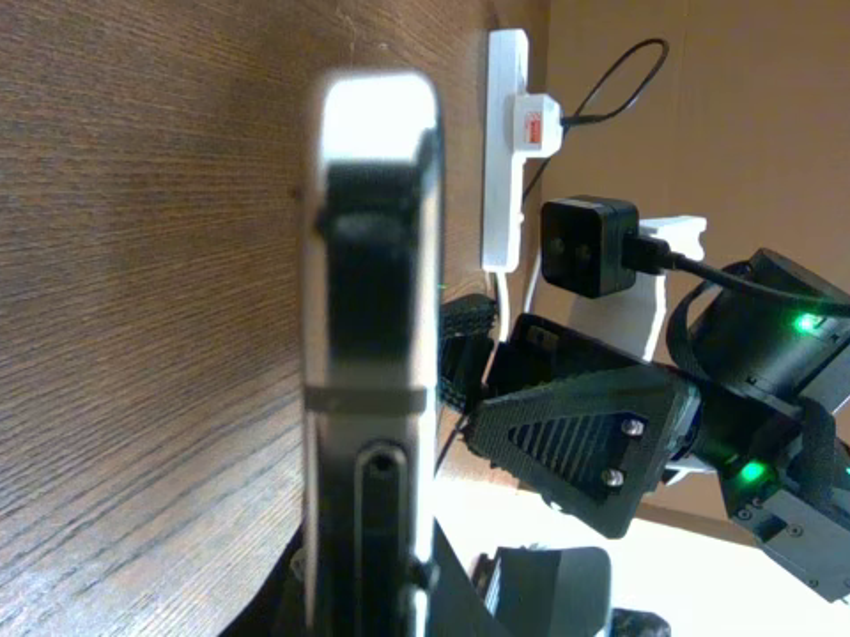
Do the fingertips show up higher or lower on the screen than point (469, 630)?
Higher
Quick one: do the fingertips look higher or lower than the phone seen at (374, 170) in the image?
Lower
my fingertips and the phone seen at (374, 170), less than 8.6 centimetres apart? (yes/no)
Yes
